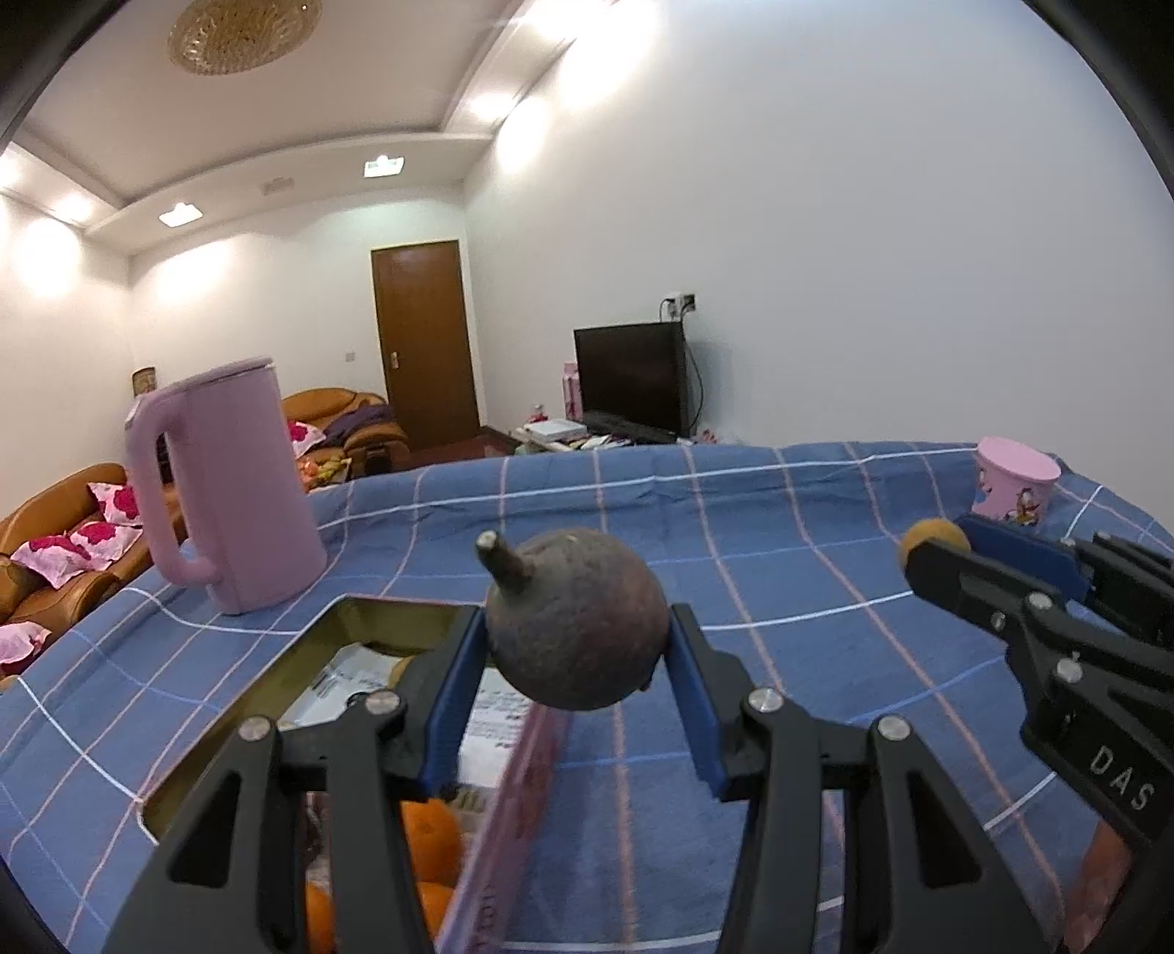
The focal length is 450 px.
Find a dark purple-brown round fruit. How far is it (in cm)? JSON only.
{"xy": [577, 614], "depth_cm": 9.6}
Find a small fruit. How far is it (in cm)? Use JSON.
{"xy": [430, 823], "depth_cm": 12.3}
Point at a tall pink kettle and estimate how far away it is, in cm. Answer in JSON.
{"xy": [242, 498], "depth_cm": 30.4}
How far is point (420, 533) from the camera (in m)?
0.410
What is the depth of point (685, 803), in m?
0.153
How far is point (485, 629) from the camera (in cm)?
11.2
